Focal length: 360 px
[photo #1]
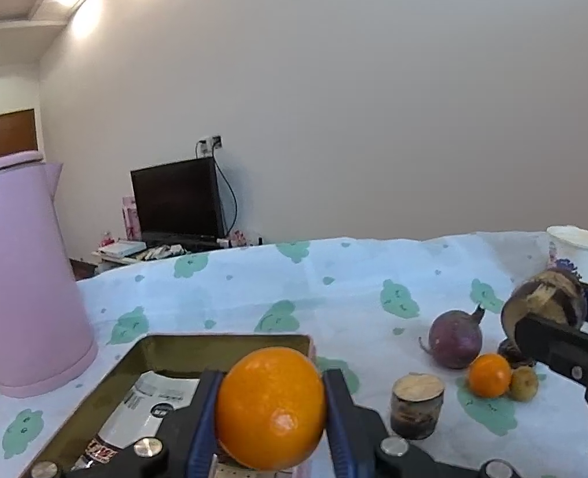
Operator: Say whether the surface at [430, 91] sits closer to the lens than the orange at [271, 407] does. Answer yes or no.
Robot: No
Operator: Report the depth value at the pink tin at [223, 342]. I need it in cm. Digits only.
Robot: 27.3
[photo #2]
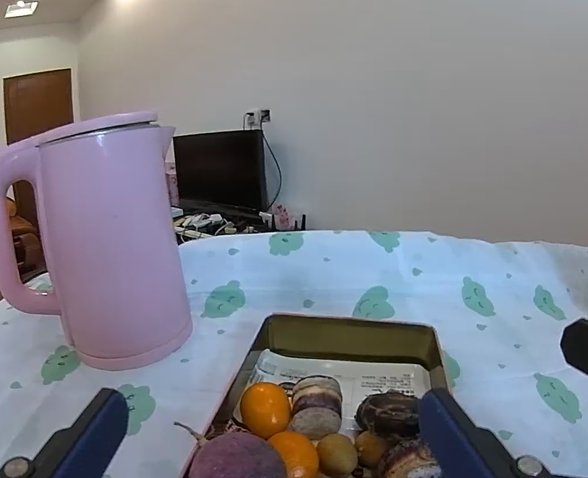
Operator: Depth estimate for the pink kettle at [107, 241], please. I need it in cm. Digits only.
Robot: 26.6
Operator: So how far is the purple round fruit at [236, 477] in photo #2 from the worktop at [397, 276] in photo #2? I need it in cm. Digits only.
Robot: 34.6
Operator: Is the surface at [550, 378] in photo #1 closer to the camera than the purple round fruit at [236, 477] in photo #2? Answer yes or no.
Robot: No
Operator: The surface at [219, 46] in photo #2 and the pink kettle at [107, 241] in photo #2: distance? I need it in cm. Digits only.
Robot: 207.0
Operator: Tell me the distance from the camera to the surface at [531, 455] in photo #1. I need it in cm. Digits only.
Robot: 16.1
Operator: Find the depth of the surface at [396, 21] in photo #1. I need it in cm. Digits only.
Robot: 120.1
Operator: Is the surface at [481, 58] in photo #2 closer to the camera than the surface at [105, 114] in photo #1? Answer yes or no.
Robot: Yes
